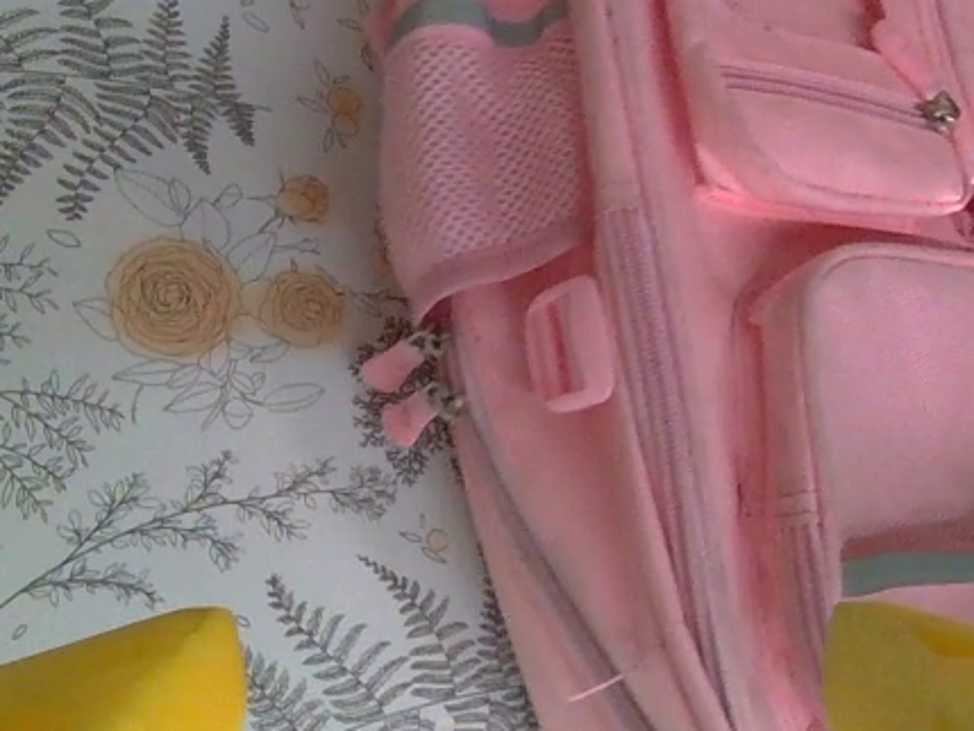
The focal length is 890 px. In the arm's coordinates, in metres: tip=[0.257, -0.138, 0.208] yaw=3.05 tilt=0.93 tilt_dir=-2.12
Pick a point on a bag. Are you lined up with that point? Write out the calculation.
Bag: pixel (807, 228)
Going straight down, the gripper lands at: (187, 647)
Error right in the picture ≈ 0.141 m
Error up in the picture ≈ 0.115 m
Picture right, in the arm's axes = (cos(yaw), sin(yaw)) = (cos(3.05), sin(3.05)) = (-0.996, 0.091)
Picture up, in the arm's axes = (-sin(yaw), cos(yaw)) = (-0.091, -0.996)
Move = error right * picture right + error up * picture up = 0.141 * (-0.996, 0.091) + 0.115 * (-0.091, -0.996) = (-0.151, -0.102) m
Goal = tip + move = (0.257, -0.138) + (-0.151, -0.102) = (0.106, -0.240) m
Length of the move = sqrt((-0.151)^2 + (-0.102)^2) = 0.182 m
Lined up (within 0.02 m)? 0.182 >= 0.02, so no
